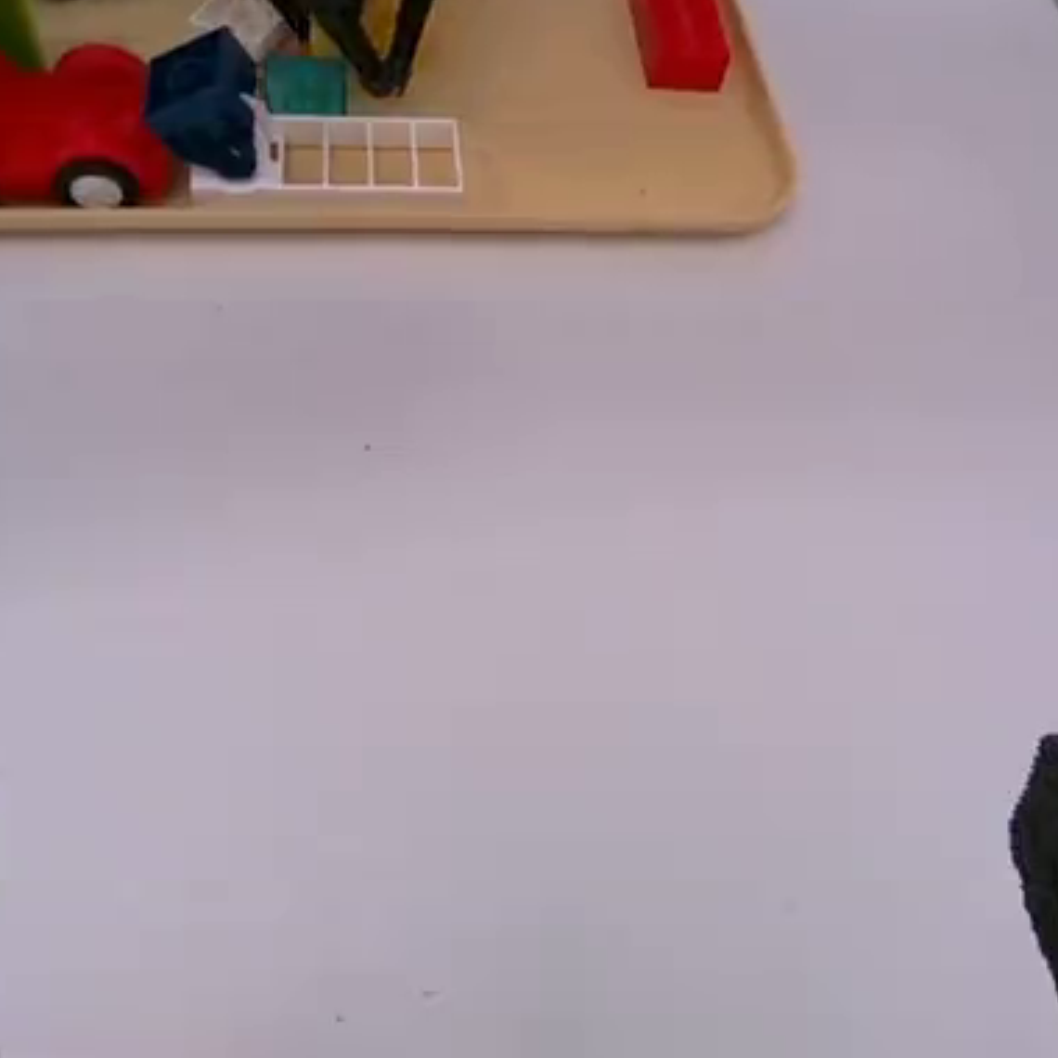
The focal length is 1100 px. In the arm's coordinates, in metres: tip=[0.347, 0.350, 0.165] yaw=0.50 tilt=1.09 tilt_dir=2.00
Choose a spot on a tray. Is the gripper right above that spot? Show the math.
Tray: pixel (580, 171)
Spot straight below the gripper: (403, 1054)
Error right in the picture ≈ 0.054 m
Error up in the picture ≈ 0.297 m
Picture right, in the arm's axes = (cos(yaw), sin(yaw)) = (cos(0.50), sin(0.50)) = (0.878, 0.479)
Picture up, in the arm's axes = (-sin(yaw), cos(yaw)) = (-0.479, 0.878)
Move = error right * picture right + error up * picture up = 0.054 * (0.878, 0.479) + 0.297 * (-0.479, 0.878) = (-0.095, 0.287) m
Goal = tip + move = (0.347, 0.350) + (-0.095, 0.287) = (0.252, 0.637) m
Length of the move = sqrt((-0.095)^2 + 0.287^2) = 0.302 m
Lined up (within 0.02 m)? 0.302 >= 0.02, so no
